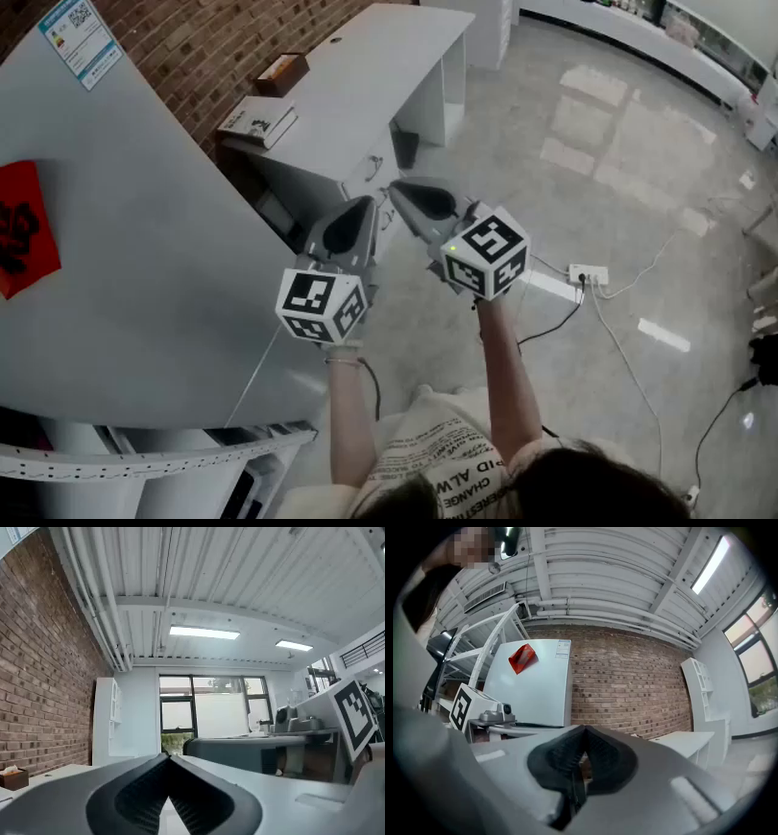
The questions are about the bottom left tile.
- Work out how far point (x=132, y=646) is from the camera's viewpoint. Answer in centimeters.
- around 303.2 cm
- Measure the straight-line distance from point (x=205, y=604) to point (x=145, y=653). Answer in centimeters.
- around 201.0 cm
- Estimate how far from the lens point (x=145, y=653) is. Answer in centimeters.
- around 347.3 cm
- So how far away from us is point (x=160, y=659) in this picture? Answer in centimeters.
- around 373.0 cm
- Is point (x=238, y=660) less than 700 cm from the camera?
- yes
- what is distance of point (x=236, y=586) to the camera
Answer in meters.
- around 1.938 m
